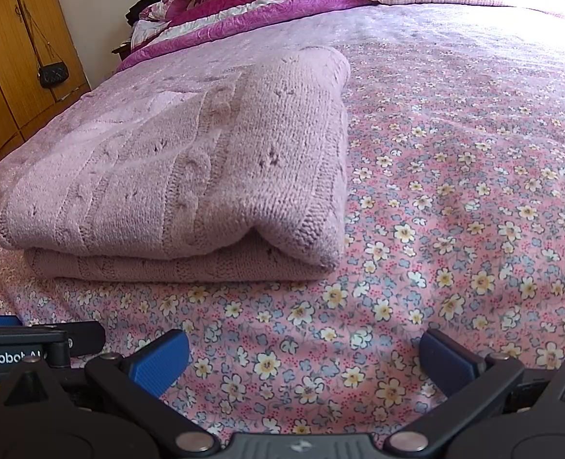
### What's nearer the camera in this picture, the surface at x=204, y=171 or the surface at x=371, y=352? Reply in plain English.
Measured from the camera, the closer of the surface at x=204, y=171 and the surface at x=371, y=352 is the surface at x=371, y=352.

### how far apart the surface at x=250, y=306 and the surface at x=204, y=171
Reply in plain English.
The Euclidean distance from the surface at x=250, y=306 to the surface at x=204, y=171 measures 2.8 inches.

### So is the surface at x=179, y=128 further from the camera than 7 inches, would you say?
yes

